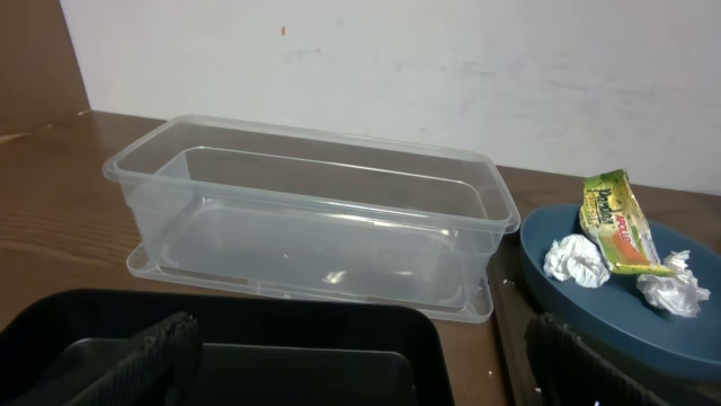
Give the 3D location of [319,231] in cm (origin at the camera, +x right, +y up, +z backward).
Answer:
(-3.4, -2.1, -28.4)

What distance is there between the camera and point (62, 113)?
23.62 inches

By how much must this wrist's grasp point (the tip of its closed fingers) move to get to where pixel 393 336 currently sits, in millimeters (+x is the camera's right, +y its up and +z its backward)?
(24, -65, -178)

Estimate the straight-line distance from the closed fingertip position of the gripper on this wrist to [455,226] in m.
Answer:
0.184

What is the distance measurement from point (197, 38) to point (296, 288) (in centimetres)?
45.9

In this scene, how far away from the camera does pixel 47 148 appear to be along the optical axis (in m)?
0.509

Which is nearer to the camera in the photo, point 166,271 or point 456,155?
point 166,271

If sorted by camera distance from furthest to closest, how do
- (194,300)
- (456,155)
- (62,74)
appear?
(62,74)
(456,155)
(194,300)

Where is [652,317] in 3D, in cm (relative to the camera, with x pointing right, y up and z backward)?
(26.6, -10.4, -33.3)

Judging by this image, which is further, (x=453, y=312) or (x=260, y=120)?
(x=260, y=120)

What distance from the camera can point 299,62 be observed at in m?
0.567

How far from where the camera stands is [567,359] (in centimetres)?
8.0

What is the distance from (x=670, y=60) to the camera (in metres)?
0.504

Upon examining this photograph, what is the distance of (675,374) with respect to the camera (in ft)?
0.845

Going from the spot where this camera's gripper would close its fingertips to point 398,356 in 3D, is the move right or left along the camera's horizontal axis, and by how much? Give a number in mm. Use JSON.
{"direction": "right", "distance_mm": 28}

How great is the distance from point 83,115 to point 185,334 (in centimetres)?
70.9

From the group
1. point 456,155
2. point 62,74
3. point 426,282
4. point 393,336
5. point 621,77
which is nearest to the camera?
point 393,336

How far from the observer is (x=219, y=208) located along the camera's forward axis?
0.277 meters

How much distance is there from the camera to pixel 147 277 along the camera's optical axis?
31.9 centimetres

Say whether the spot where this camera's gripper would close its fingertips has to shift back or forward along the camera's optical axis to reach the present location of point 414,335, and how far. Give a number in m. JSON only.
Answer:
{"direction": "forward", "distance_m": 0.173}

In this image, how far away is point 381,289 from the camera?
315 millimetres

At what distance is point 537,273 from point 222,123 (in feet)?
1.100

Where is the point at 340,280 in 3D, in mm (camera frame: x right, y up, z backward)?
(-19, -65, -312)

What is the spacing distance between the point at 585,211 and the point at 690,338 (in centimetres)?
14.3

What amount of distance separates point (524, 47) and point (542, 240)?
0.292 meters

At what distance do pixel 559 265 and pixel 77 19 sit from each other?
76.6 cm
